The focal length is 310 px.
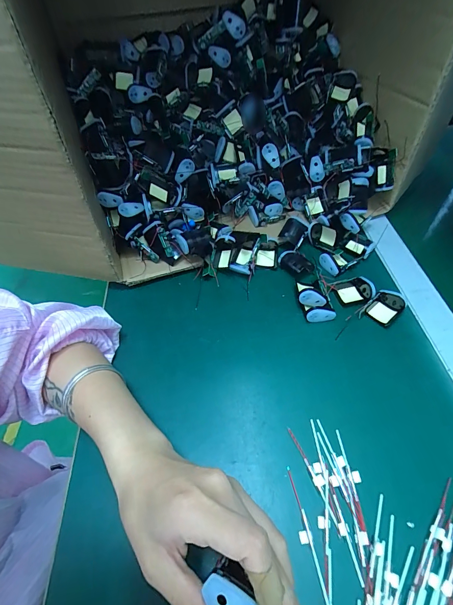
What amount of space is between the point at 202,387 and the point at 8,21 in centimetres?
34.4

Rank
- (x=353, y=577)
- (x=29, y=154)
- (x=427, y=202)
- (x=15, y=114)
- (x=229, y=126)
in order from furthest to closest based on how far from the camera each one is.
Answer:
(x=427, y=202)
(x=229, y=126)
(x=29, y=154)
(x=15, y=114)
(x=353, y=577)

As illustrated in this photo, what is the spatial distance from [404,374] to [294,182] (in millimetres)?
325

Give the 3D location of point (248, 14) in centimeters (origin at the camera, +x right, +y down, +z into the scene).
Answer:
(3.2, -42.1, 45.7)

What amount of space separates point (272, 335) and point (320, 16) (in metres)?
0.520

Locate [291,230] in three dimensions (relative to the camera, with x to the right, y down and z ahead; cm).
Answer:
(9.7, -10.9, 47.1)

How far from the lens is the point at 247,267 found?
428 millimetres

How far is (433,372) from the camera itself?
343mm

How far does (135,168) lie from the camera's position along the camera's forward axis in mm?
430

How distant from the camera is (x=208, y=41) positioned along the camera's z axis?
463mm

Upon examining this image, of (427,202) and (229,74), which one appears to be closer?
(229,74)

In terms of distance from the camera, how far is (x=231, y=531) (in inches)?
6.33

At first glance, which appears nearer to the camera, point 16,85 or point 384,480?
point 16,85

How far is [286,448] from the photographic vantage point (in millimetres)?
301

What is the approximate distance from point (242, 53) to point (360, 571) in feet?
2.022

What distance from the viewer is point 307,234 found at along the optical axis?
467 mm

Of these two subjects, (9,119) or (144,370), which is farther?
(144,370)

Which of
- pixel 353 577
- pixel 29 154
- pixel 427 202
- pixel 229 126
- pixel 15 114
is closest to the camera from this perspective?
pixel 353 577

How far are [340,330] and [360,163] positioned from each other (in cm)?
25.0

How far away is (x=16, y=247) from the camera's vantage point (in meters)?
0.398

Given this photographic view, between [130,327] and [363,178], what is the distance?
405mm

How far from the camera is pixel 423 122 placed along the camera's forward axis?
1.360 ft

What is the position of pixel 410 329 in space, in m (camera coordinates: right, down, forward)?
(0.220, 0.032, 0.374)
